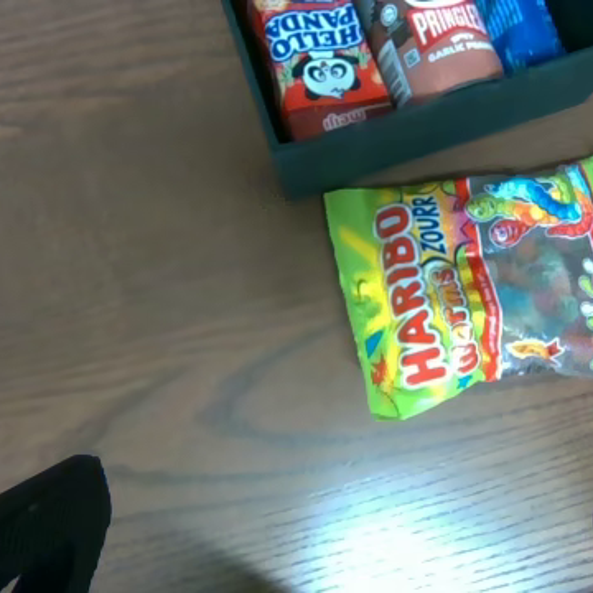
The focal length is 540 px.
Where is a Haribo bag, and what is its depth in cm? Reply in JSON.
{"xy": [501, 289], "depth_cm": 29.8}
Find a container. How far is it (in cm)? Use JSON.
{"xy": [443, 135], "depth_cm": 31.8}
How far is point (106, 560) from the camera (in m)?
0.317
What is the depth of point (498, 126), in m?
0.334
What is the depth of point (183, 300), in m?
0.335
